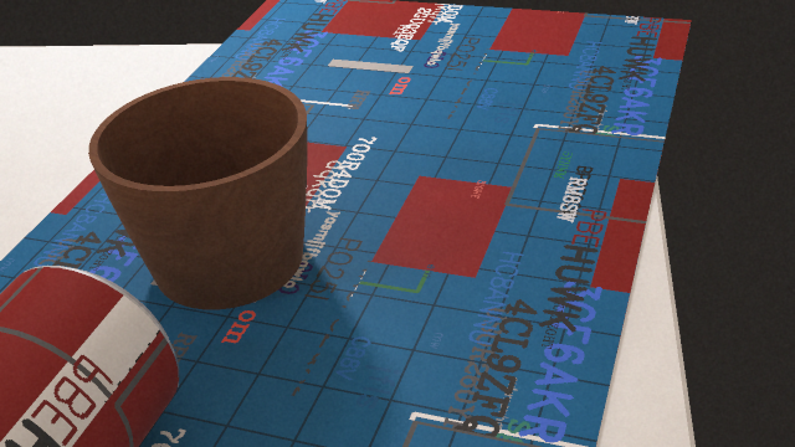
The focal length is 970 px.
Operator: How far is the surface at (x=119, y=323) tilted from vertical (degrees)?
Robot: about 44 deg
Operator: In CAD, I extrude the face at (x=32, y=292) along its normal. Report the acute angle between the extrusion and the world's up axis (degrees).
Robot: about 6 deg
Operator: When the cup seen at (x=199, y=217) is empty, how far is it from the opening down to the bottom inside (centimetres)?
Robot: about 6.3 centimetres
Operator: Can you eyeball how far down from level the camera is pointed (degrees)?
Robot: about 36 deg
